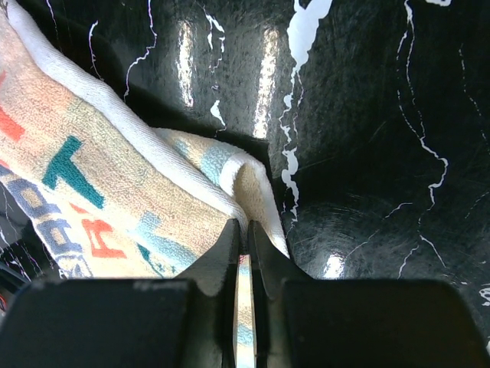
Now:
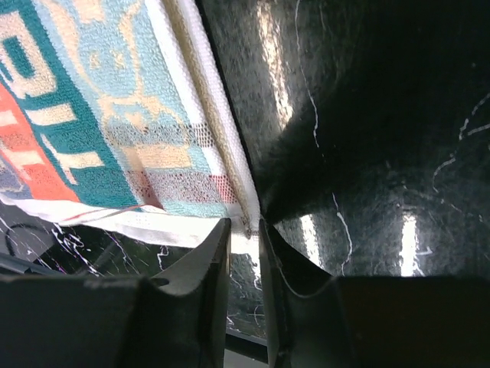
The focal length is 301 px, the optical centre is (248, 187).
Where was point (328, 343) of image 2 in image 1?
on the gripper
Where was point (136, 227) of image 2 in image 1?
hidden
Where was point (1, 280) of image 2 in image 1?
on the gripper
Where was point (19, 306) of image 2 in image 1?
on the gripper
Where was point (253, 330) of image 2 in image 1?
out of view
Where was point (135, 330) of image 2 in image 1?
on the gripper
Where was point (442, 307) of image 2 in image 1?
on the gripper
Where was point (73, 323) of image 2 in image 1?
on the gripper
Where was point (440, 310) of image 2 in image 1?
on the gripper
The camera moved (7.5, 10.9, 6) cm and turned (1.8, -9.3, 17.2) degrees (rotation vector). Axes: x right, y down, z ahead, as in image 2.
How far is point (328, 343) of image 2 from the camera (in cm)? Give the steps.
Same point in image 1: it moves with the camera, so can't triangulate
Estimated depth: about 5.0 cm
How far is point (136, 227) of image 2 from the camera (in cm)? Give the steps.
Same point in image 1: hidden, so can't triangulate
Estimated depth: about 20.0 cm
